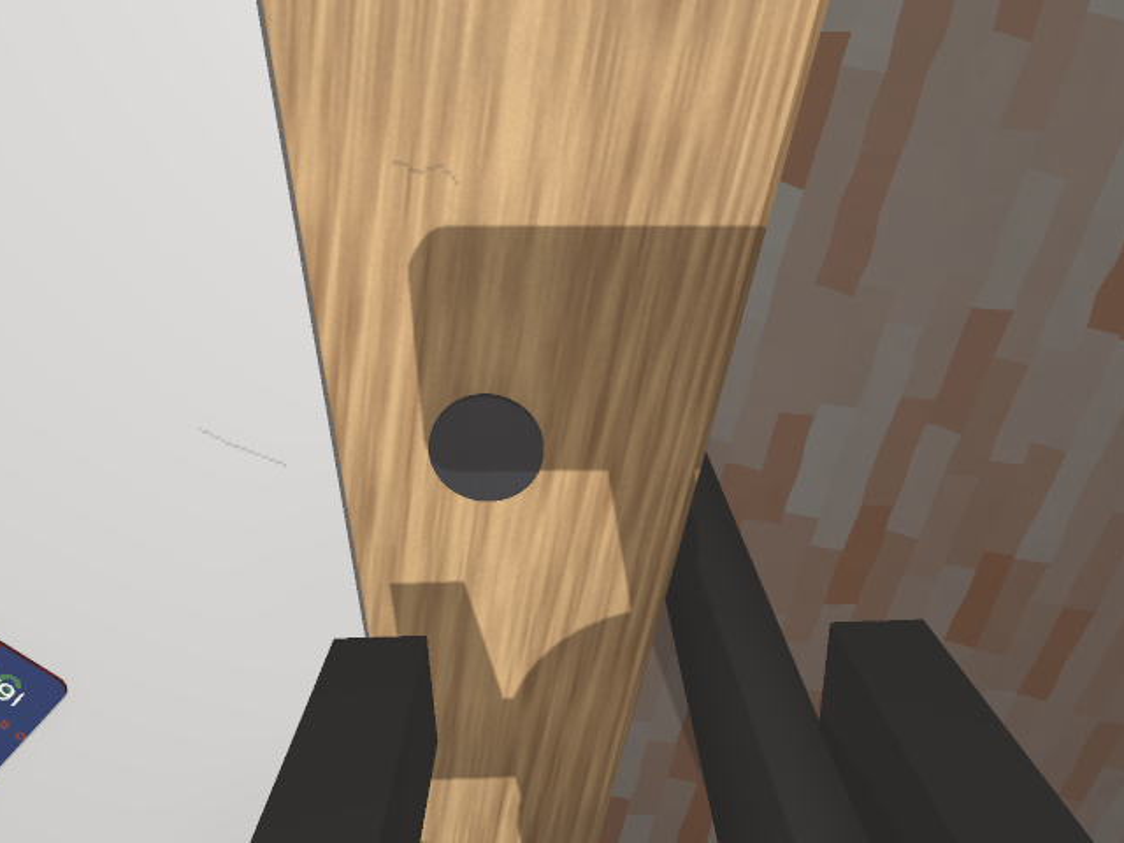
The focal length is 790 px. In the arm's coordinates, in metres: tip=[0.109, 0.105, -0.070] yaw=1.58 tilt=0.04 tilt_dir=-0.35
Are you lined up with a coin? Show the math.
Coin: at (485, 446)
Where the gripper would land: (614, 574)
Gap right in the picture ≈ -0.023 m
Gap up in the picture ≈ 0.028 m
Picture right, in the arm's axes = (cos(yaw), sin(yaw)) = (cos(1.58), sin(1.58)) = (-0.009, 1.000)
Picture up, in the arm's axes = (-sin(yaw), cos(yaw)) = (-1.000, -0.009)
Move = gap right × picture right + gap up × picture up = -0.023 × (-0.009, 1.000) + 0.028 × (-1.000, -0.009) = (-0.028, -0.023) m
Target = tip + move = (0.109, 0.105) + (-0.028, -0.023) = (0.081, 0.082) m
Distance to move = √((-0.028)² + (-0.023)²) = 0.036 m
Lined up (within 0.02 m)? 0.036 ≥ 0.02, so no
